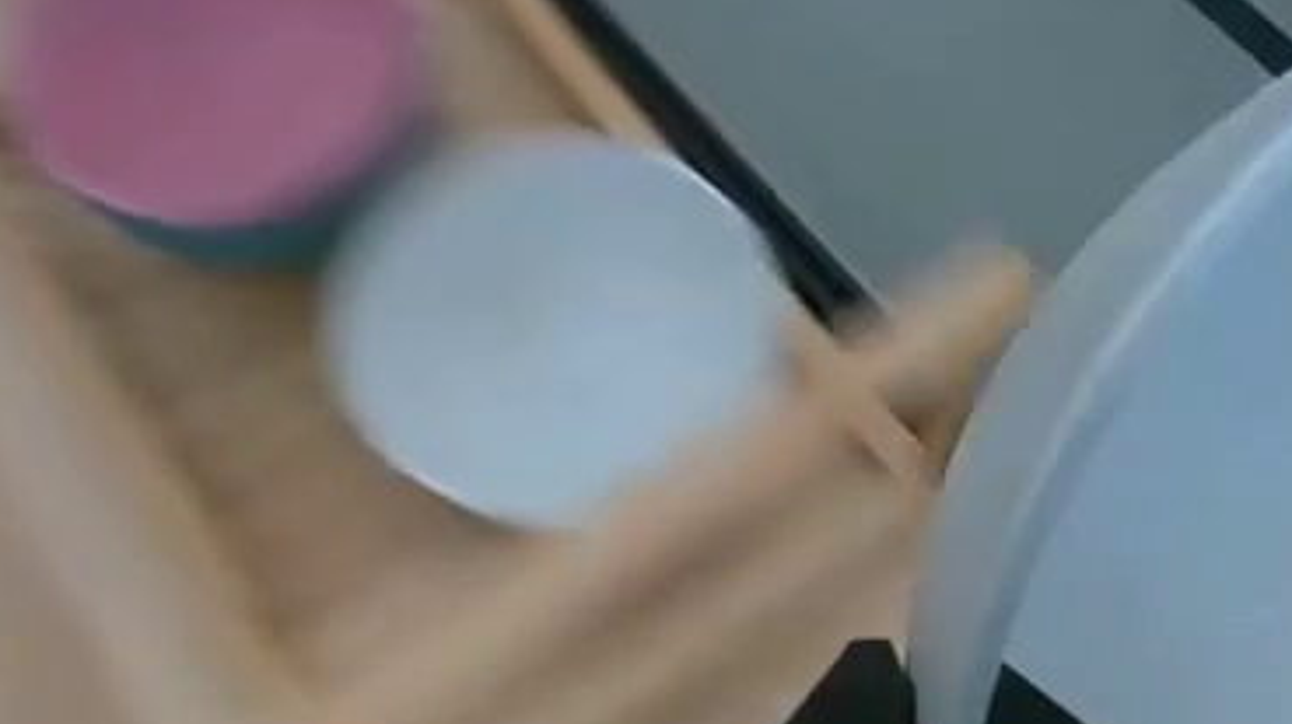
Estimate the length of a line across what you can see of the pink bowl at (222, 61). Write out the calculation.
True size: about 15.0 cm
Edges: (19, 48), (414, 48)
Size in pixels = 414 - 19 = 395 px
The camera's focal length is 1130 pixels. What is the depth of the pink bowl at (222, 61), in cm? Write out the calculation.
Distance from the camera = focal length * true size / size in pixels = 1130 * 15.0 / 395 = 42.9 cm
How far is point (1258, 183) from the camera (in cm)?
7.5
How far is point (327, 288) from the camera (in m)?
0.47
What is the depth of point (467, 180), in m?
0.38
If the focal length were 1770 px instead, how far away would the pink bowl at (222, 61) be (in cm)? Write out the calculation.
Distance from the camera = focal length * true size / size in pixels = 1770 * 15.0 / 395 = 67.2 cm
